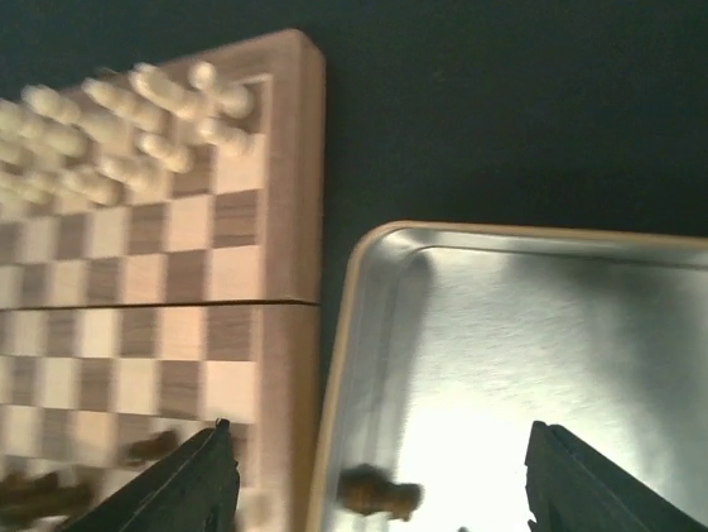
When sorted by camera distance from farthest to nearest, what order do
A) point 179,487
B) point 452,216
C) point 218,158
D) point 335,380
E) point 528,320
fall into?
1. point 218,158
2. point 452,216
3. point 528,320
4. point 335,380
5. point 179,487

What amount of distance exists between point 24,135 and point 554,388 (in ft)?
1.03

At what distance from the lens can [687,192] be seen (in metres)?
0.20

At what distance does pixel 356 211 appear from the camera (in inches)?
10.15

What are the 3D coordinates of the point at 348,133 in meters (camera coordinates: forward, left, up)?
(0.267, 0.003, 0.071)

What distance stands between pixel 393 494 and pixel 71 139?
0.28m

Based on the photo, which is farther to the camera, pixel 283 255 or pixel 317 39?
pixel 317 39

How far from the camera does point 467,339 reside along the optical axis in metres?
0.22

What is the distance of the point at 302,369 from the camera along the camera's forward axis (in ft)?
0.79

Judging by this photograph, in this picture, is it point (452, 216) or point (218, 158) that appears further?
point (218, 158)

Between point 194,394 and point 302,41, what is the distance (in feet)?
0.63

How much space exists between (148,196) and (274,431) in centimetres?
15.2

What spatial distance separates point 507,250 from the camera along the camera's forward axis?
21.7cm

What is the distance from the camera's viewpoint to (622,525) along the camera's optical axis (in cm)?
5.7

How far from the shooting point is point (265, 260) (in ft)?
0.81

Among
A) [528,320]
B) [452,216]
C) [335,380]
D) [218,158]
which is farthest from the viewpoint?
[218,158]

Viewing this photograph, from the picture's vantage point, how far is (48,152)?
32.6 cm

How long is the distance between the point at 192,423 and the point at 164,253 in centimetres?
9.3

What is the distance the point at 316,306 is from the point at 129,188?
13.6cm

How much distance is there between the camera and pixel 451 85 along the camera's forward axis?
0.809 feet

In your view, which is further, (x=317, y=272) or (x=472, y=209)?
(x=317, y=272)

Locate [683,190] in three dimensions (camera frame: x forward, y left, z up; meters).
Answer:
(0.199, -0.135, 0.031)

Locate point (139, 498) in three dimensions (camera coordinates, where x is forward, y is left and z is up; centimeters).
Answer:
(6.4, 2.8, -3.0)
